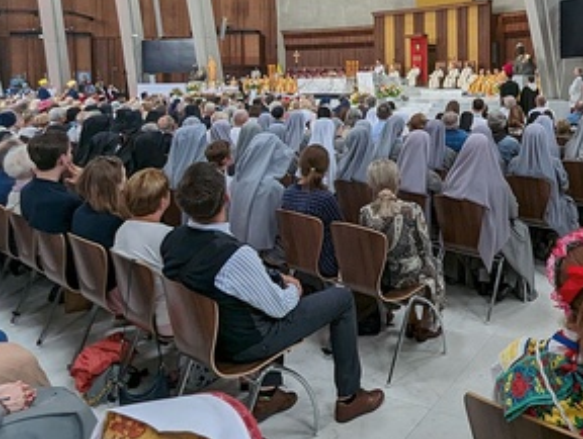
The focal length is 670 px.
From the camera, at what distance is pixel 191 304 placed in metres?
3.18

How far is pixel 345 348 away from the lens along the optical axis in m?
3.48

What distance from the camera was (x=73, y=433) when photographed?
2561mm

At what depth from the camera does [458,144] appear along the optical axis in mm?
6127

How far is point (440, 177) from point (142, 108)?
6802mm

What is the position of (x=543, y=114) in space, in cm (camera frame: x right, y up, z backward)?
(229, 95, -574)

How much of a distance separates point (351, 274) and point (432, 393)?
0.86m

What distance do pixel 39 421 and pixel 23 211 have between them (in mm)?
2447

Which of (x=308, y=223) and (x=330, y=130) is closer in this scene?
(x=308, y=223)

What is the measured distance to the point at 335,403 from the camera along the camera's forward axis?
3.65m

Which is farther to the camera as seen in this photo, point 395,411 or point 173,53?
point 173,53

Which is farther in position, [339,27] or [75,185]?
[339,27]

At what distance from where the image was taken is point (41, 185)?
15.2 feet

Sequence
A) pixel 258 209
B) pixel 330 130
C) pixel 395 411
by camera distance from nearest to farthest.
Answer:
pixel 395 411 → pixel 258 209 → pixel 330 130

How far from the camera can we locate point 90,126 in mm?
8043

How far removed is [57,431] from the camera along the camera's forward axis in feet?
8.32

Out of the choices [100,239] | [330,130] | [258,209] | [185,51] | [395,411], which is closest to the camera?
[395,411]

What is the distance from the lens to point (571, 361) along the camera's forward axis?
6.10 ft

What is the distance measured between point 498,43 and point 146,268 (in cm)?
1802

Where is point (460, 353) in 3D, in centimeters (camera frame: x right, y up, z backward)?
(104, -78, -412)

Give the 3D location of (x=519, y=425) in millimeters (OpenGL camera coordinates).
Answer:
(614, -537, -1821)

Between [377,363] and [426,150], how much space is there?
81.4 inches

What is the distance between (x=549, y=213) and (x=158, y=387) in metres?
3.20
